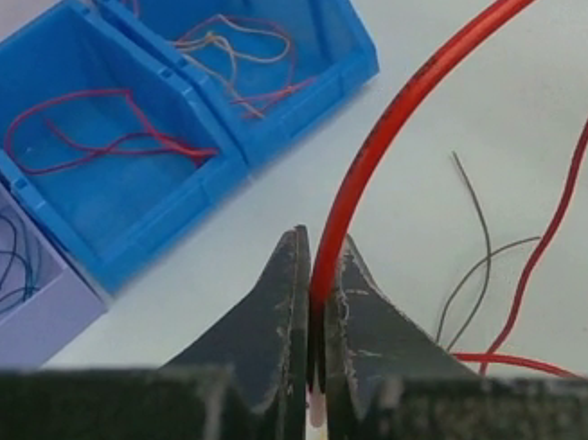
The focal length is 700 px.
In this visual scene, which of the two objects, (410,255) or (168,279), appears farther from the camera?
(168,279)

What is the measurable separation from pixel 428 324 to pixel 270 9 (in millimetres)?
371

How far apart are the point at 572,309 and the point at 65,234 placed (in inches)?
14.78

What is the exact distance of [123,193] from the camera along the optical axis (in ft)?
2.148

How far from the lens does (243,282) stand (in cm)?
57.6

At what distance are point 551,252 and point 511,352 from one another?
0.289 feet

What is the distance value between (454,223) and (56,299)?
1.027 ft

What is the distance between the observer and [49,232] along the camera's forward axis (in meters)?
0.546

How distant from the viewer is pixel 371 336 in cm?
9.2

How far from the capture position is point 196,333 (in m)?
0.561

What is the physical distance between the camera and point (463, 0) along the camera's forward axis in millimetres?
702

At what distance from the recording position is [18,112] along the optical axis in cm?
67.7

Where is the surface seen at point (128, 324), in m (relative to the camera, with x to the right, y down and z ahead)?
(-0.133, 0.083, 0.580)

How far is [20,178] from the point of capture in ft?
1.772

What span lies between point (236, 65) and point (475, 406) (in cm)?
70.2

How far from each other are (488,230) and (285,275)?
0.459 metres

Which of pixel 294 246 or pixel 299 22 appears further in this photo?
pixel 299 22

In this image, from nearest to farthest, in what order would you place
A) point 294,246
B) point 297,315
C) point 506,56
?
point 297,315 < point 294,246 < point 506,56

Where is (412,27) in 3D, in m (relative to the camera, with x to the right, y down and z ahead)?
(0.121, -0.195, 0.696)

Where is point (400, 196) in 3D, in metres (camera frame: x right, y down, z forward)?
(0.089, -0.020, 0.587)

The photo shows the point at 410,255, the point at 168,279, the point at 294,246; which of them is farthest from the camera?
the point at 168,279

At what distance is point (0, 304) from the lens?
0.614 metres

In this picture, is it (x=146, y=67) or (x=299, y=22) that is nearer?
(x=146, y=67)
